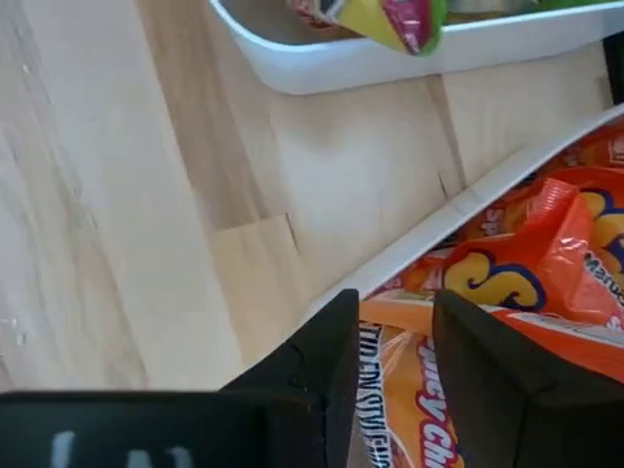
Checking: how far is the spot at pixel (276, 173) from my camera right now?
Options: 4.8 in | 8.0 in

8.0 in

Guess how far the spot at pixel (473, 382) is from the lens.
Options: 7.5 in | 2.9 in | 4.6 in | 12.1 in

2.9 in

camera to the spot at pixel (469, 169) longer than camera to the spot at pixel (616, 427)?
Options: Yes | No

Yes

how far away is the spot at pixel (118, 312) from the spot at pixel (124, 181)
Options: 2.4 in | 1.5 in

2.4 in

